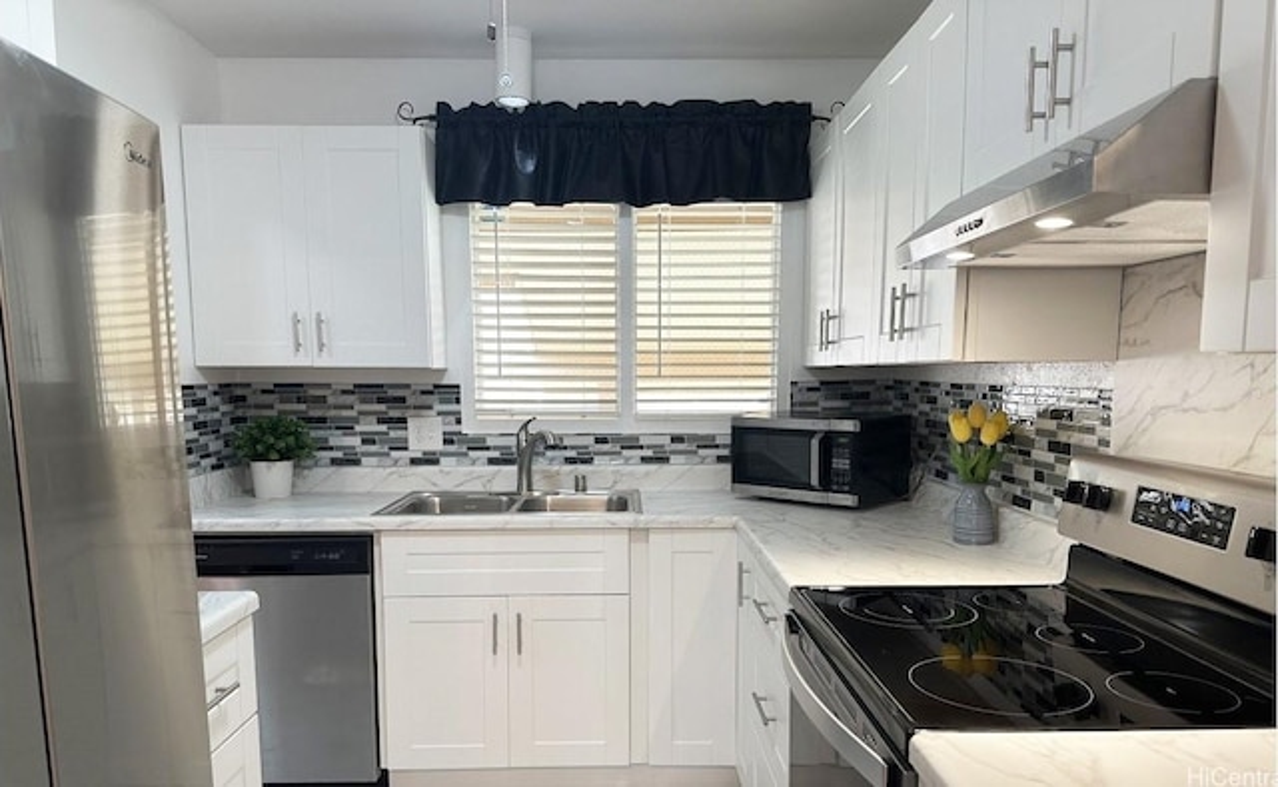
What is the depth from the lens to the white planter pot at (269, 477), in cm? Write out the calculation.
Edge pixels: (249, 470), (294, 470)
Real span across the view ≈ 16.2 cm
Span in pixels = 294 − 249 = 45 px
Focal length ≈ 680 px
Distance from the camera = focal length × real span / span in pixels = 680 × 16.2 / 45 = 244.8 cm
